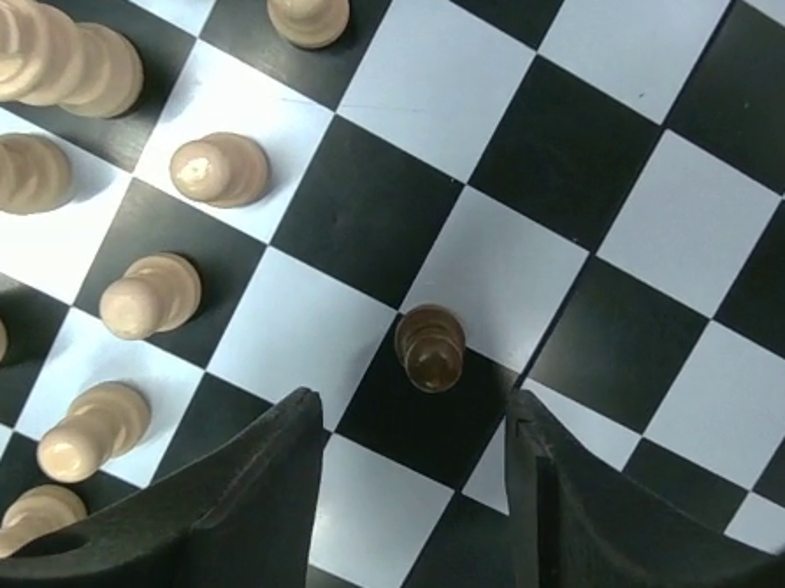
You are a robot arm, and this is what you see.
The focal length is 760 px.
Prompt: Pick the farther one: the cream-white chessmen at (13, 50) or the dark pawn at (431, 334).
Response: dark pawn

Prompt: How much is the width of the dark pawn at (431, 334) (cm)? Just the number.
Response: 1.4

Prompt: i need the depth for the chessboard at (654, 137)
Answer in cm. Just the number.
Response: 16.5

